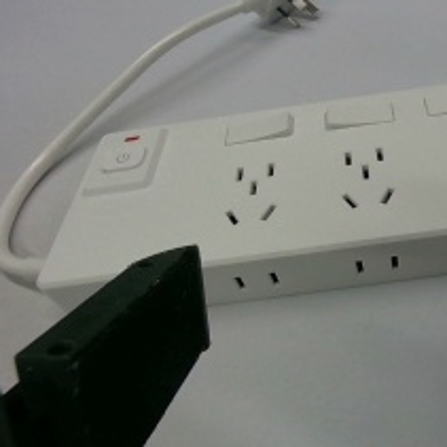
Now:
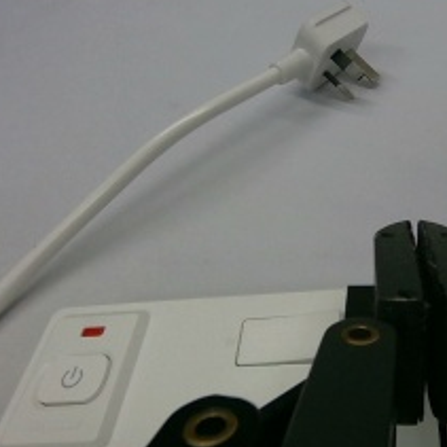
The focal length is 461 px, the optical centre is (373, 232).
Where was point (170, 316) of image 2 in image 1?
[181, 128]
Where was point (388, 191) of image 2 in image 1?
[325, 77]
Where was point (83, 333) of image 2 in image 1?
[126, 140]
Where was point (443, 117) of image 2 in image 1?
[365, 33]
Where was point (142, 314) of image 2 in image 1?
[163, 129]
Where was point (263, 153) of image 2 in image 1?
[235, 63]
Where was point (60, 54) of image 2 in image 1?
[63, 13]
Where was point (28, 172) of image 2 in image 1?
[55, 88]
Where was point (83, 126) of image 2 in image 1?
[93, 57]
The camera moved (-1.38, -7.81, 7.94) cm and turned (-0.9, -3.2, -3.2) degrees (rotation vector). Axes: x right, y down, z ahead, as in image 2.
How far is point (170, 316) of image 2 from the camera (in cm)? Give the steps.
Same point in image 1: (181, 128)
Lens distortion: small
Without the rotation = (181, 128) rotated by (0.9, 3.2, 3.2) degrees = (216, 113)
Parallax in y = 113 − 316 = -203 px
Pixels from centre = 113 − 232 = -119 px
Depth = (focal length × move down − pixels from centre × move ahead) ÷ parallax = (461 × (-7.81) − (-119) × 7.94) ÷ (-203) = (-3600.41 − (-944.86)) ÷ (-203) = -2655.55 ÷ (-203) = 13.1 cm
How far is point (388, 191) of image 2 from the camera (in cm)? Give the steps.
Same point in image 1: (325, 77)
Lens distortion: small
Without the rotation = (325, 77) rotated by (0.9, 3.2, 3.2) degrees = (360, 68)
Parallax in y = 68 − 191 = -123 px
Pixels from centre = 68 − 232 = -164 px
Depth = (focal length × move down − pixels from centre × move ahead) ÷ parallax = (461 × (-7.81) − (-164) × 7.94) ÷ (-123) = (-3600.41 − (-1302.16)) ÷ (-123) = -2298.25 ÷ (-123) = 18.7 cm
